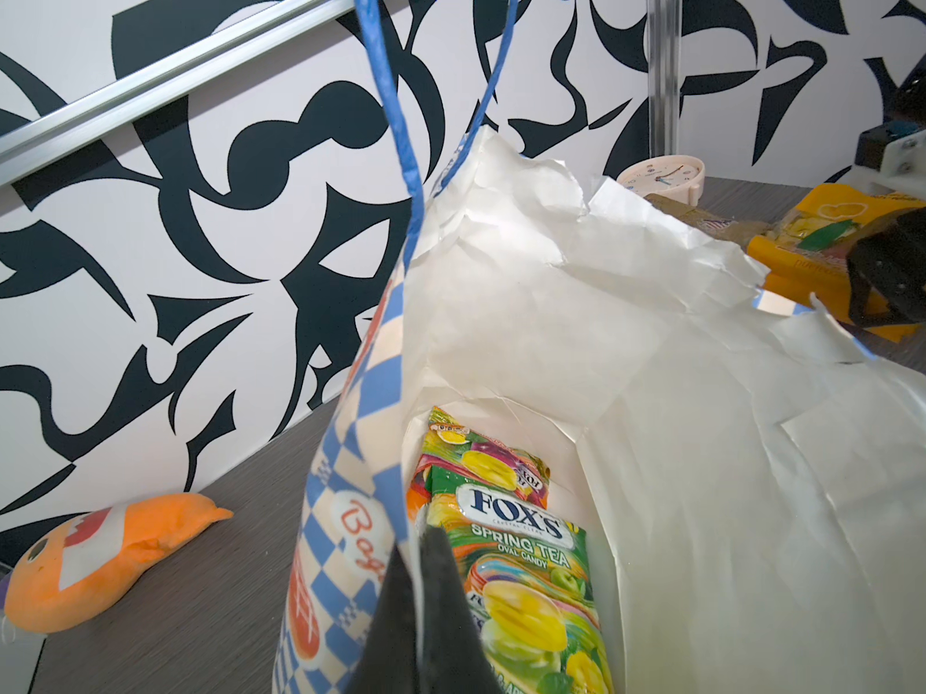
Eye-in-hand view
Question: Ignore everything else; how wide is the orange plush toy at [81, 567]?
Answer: 9.6 cm

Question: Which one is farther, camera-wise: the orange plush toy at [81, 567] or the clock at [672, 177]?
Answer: the clock

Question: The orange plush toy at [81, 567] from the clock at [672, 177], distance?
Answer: 90.7 cm

